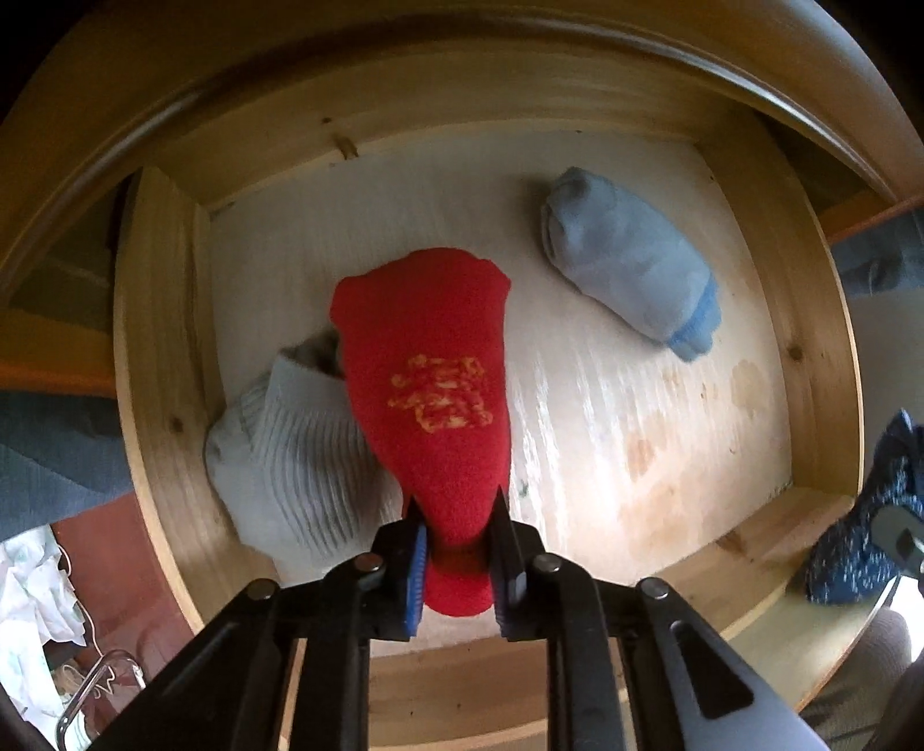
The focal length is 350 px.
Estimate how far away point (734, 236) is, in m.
0.168
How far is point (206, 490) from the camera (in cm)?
12.2
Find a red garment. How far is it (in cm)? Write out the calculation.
Pixel: (418, 324)
Edges: (363, 432), (509, 431)
Span in the image = √((509 − 363)² + (432 − 431)²) = 146 px
Real span ≈ 4.4 cm
Distance = focal length × real span / span in the image = 350 × 4.4 / 146 = 10.5 cm
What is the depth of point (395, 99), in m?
0.122
